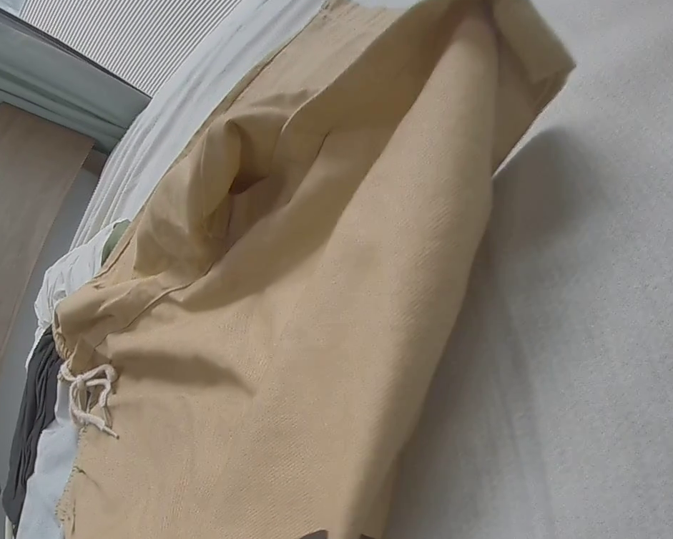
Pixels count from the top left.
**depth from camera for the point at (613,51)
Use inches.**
4.1 in

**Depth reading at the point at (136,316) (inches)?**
9.3 in

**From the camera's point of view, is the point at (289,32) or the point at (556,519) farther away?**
The point at (289,32)

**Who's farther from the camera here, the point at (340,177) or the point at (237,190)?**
The point at (237,190)

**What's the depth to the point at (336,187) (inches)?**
5.7 in

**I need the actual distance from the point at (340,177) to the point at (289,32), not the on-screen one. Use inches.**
11.7 in

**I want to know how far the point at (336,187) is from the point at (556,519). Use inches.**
5.1 in

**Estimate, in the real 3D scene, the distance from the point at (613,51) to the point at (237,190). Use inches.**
6.5 in

